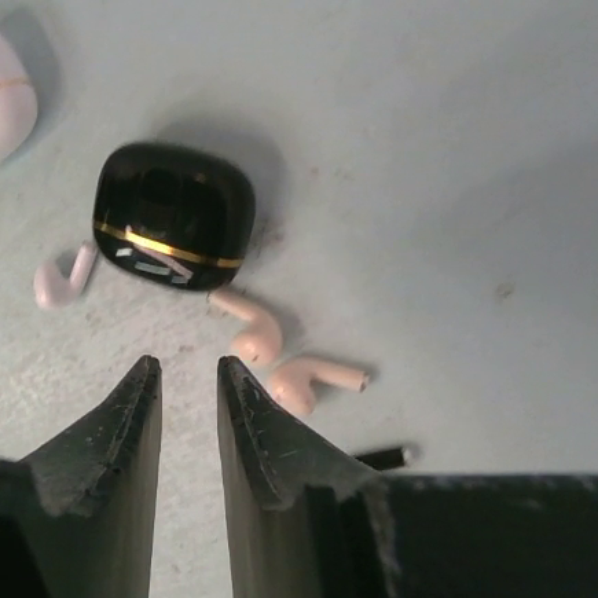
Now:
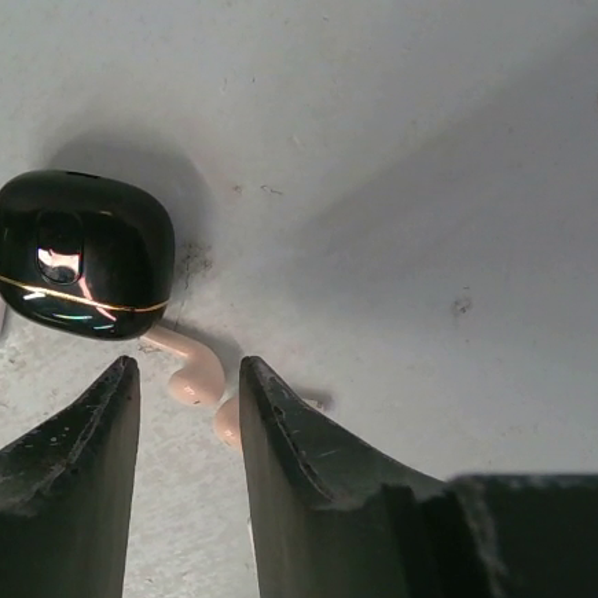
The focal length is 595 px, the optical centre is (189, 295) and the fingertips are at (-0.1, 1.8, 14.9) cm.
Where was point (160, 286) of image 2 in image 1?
[237, 247]
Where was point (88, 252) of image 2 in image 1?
[179, 212]
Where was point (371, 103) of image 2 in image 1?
[439, 106]
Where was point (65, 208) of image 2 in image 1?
[167, 168]
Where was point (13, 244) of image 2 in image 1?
[116, 199]
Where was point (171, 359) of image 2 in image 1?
[234, 322]
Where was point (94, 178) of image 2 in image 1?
[193, 149]
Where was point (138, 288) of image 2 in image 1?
[217, 247]
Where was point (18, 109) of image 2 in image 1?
[134, 92]
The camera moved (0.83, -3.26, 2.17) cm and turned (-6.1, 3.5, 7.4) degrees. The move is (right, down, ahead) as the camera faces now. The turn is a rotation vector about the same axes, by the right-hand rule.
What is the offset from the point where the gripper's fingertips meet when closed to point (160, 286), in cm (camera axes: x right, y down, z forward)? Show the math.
In image 1: (237, 247)
Lens distortion: small
With the camera's turn undone = (237, 247) rotated by (6.1, -3.5, -7.4) degrees = (190, 179)
Parallax in y = 179 - 286 = -107 px
Pixels from centre = 179 - 295 = -116 px
Depth = (focal length * move down - pixels from centre * move ahead) / parallax = (595 * (-3.26) - (-116) * 2.17) / (-107) = (-1939.7 - (-251.72)) / (-107) = -1687.98 / (-107) = 15.8 cm
Right of the camera = (x - centre x) * depth / focal length = (160 - 189) * 15.8 / 595 = -0.8 cm
Down from the camera = (y - centre y) * depth / focal length = (286 - 295) * 15.8 / 595 = -0.2 cm
Offset = (right, down, depth) - fingertips = (-0.8, -0.2, 15.8) - (-0.1, 1.8, 14.9) = (-0.7, -2.0, 0.9) cm
Between the fingers? no
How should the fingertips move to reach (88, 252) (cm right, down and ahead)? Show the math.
In image 1: (179, 212)
Lens distortion: small
With the camera's turn undone = (179, 212) rotated by (6.1, -3.5, -7.4) degrees = (127, 150)
Parallax in y = 150 - 252 = -102 px
Pixels from centre = 150 - 295 = -145 px
Depth = (focal length * move down - pixels from centre * move ahead) / parallax = (595 * (-3.26) - (-145) * 2.17) / (-102) = (-1939.7 - (-314.65)) / (-102) = -1625.05 / (-102) = 15.9 cm
Right of the camera = (x - centre x) * depth / focal length = (88 - 189) * 15.9 / 595 = -2.7 cm
Down from the camera = (y - centre y) * depth / focal length = (252 - 295) * 15.9 / 595 = -1.1 cm
Offset = (right, down, depth) - fingertips = (-2.7, -1.1, 15.9) - (-0.1, 1.8, 14.9) = (-2.6, -2.9, 1.0) cm
Between the fingers? no
